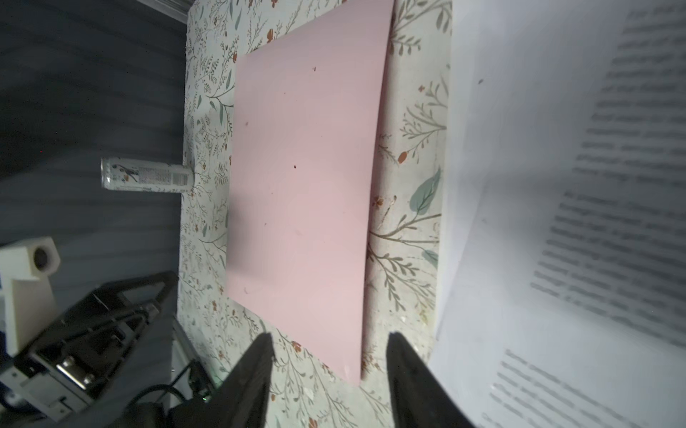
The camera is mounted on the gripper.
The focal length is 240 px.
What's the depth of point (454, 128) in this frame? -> Around 0.149 metres.
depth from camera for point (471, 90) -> Around 0.143 metres.
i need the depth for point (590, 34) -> Around 0.109 metres.
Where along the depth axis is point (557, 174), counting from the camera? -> Around 0.116 metres.
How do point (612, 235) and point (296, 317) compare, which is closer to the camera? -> Point (612, 235).
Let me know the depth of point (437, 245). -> Around 0.157 metres.
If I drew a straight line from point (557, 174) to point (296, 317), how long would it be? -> Around 0.233 metres.
